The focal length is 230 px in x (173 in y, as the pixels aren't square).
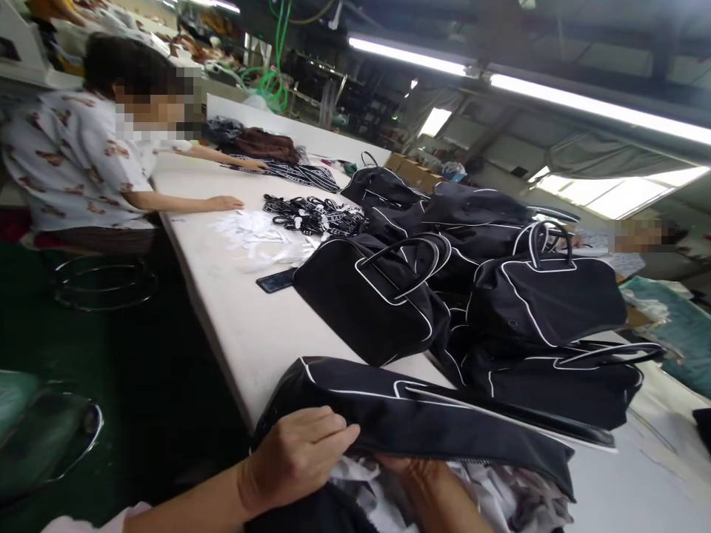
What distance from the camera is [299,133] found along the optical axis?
1.833m

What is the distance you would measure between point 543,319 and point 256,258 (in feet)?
2.857

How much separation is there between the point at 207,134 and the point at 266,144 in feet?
1.111

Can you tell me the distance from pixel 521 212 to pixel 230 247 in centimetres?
99.5

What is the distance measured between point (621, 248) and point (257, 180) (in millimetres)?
2426

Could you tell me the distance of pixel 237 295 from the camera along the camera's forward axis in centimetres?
67.8

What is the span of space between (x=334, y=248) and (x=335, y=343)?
358mm

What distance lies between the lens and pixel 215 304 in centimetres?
63.7

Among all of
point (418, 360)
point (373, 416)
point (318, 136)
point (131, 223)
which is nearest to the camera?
point (373, 416)

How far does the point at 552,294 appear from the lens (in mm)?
629

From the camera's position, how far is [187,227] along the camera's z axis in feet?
2.751

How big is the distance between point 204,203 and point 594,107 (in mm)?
1513

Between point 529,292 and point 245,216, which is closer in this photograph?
point 529,292

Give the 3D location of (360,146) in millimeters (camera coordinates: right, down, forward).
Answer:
(47, -1457, 2090)

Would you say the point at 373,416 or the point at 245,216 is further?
the point at 245,216

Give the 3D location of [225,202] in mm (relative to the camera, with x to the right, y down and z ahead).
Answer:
(-535, -351, 967)

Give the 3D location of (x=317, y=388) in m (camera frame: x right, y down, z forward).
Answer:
(-0.048, 0.207, 0.300)

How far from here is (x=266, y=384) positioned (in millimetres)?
529

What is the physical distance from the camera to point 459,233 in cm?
76.2

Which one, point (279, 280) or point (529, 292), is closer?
point (529, 292)

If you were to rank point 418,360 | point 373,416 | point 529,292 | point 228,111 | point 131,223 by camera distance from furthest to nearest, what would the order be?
point 228,111
point 131,223
point 418,360
point 529,292
point 373,416

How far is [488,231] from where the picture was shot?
28.21 inches

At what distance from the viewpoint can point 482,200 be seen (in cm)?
71.5
